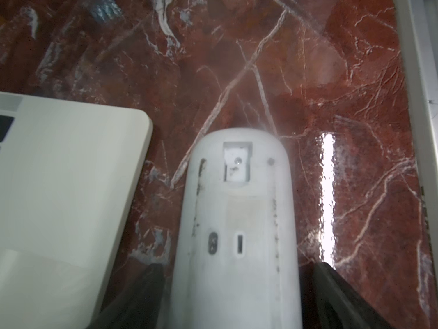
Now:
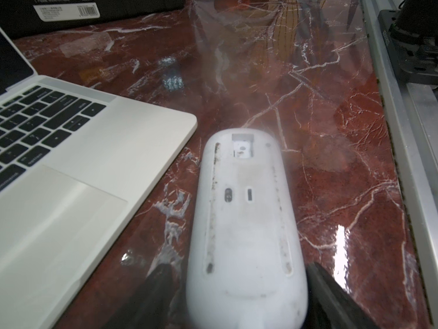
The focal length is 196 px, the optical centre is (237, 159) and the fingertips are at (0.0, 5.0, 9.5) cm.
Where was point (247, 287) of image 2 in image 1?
out of view
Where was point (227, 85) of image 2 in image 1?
[178, 35]
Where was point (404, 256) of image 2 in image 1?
[419, 258]
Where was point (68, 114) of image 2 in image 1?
out of view
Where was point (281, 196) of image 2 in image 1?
[282, 247]
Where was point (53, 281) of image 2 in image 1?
out of view
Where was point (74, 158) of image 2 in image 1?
[0, 217]
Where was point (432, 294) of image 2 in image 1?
out of view
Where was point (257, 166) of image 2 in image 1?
[252, 199]
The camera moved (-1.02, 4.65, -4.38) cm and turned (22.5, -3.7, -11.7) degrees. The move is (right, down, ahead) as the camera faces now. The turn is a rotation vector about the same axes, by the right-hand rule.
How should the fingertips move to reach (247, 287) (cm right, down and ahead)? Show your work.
Match in image 1: out of view, so can't triangulate
Depth by eye ≈ 7.6 cm
Right of the camera ≈ 0.4 cm
Down from the camera ≈ 4.6 cm
From the fingertips = (right, down, depth) − fingertips = (0.4, 4.6, 7.6) − (0.0, 5.0, 9.5) = (0.4, -0.4, -1.9) cm
Is that point where the fingertips would close? maybe
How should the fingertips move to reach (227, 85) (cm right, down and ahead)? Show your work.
Match in image 1: (178, 35)
Lens distortion: small
Without the rotation = (178, 35) rotated by (-22.5, 3.7, 11.7) degrees = (214, 119)
Shift in y = 119 − 85 = 34 px
Pixels from centre = 119 − 159 = -40 px
Depth = (focal length × move down − pixels from centre × move ahead) ÷ shift = (196 × 4.65 − (-40) × (-4.38)) ÷ 34 = (911.4 − 175.2) ÷ 34 = 736.2 ÷ 34 = 21.7 cm
Right of the camera ≈ -1.1 cm
Down from the camera ≈ -7.6 cm
From the fingertips = (right, down, depth) − fingertips = (-1.1, -7.6, 21.7) − (0.0, 5.0, 9.5) = (-1.1, -12.6, 12.2) cm
Is that point where the fingertips would close? no
